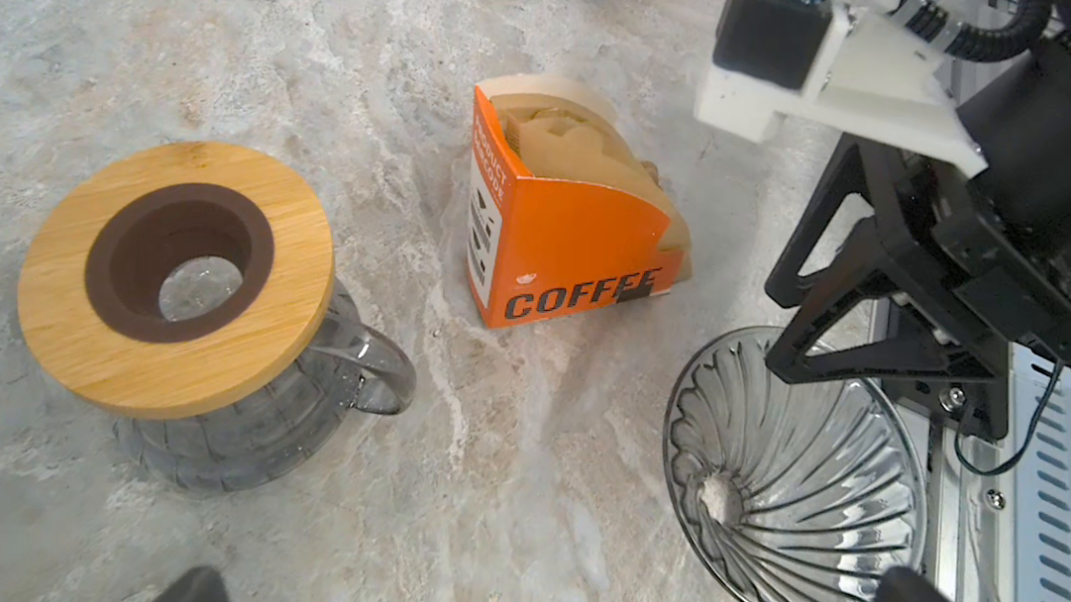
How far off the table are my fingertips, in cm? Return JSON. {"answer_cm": 23.2}
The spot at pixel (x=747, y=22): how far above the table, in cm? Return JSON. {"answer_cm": 20.0}
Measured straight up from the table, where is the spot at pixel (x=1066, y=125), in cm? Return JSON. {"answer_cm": 20.8}
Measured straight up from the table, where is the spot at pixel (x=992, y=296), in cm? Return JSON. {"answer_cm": 17.7}
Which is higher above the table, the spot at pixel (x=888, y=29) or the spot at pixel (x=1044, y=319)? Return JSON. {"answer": "spot at pixel (x=888, y=29)"}
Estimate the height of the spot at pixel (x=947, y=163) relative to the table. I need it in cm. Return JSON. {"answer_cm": 18.7}
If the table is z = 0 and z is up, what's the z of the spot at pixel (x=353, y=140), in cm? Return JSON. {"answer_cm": 0.0}
